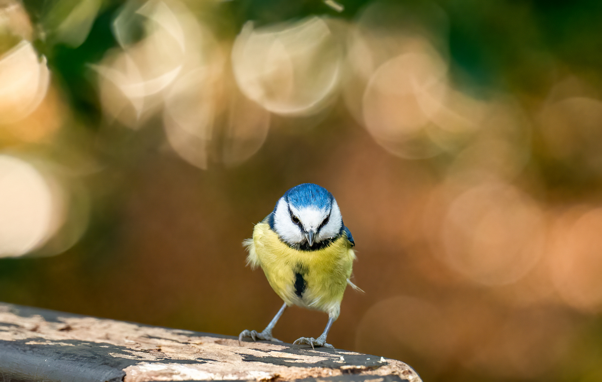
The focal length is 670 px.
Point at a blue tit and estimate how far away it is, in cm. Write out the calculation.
Position in the image: (303, 256)
Opposite edges: (301, 343), (307, 183)
Apparent span = sqrt((307 - 301)^2 + (343 - 183)^2) = 160 px
True span: about 7.5 cm
Depth = focal length * true span / apparent span = 670 * 7.5 / 160 = 31.4 cm
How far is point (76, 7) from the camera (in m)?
0.278
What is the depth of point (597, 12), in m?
0.298
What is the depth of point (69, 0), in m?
0.276
